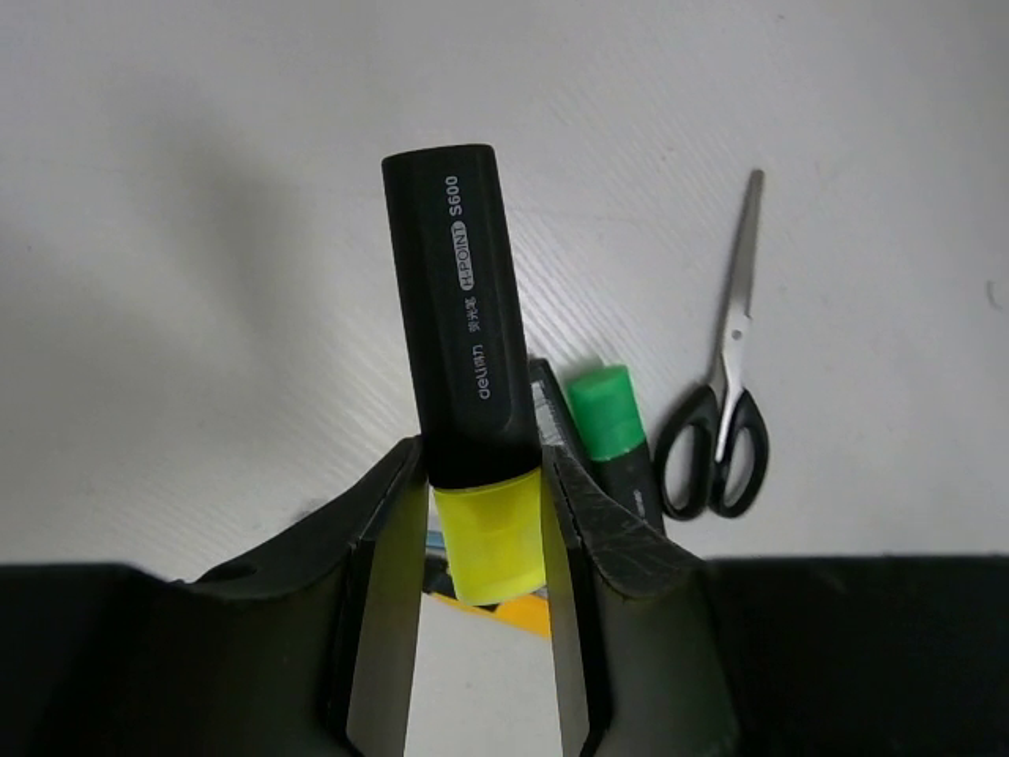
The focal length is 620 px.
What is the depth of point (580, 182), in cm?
23.4
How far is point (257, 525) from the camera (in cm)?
21.2
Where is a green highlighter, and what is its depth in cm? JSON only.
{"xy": [604, 409], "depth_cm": 24.1}
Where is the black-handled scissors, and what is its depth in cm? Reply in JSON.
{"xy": [719, 409], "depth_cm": 27.9}
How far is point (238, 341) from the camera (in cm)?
19.8
